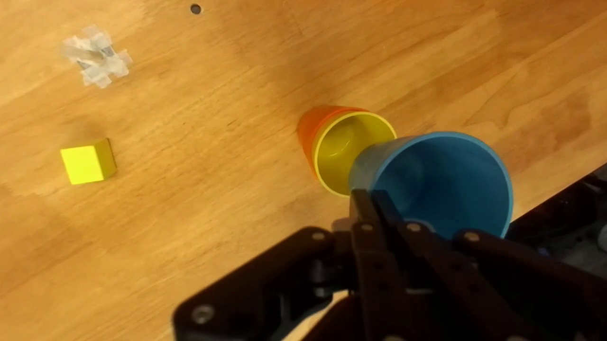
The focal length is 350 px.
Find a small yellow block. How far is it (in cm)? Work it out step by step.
Location: (87, 157)
Edge pixels: (84, 144), (93, 181)
Apparent size = √((93 − 84)² + (181 − 144)²) = 38 px
Real size ≈ 3.6 cm
Distance from the camera = focal length × real size ÷ apparent size = 350 × 3.6 ÷ 38 = 33.2 cm
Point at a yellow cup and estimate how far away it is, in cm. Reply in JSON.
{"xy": [357, 129], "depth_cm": 37.5}
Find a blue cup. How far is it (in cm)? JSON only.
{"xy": [439, 171], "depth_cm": 22.1}
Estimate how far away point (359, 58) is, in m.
0.38
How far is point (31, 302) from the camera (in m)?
0.38
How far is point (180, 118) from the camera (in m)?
0.35
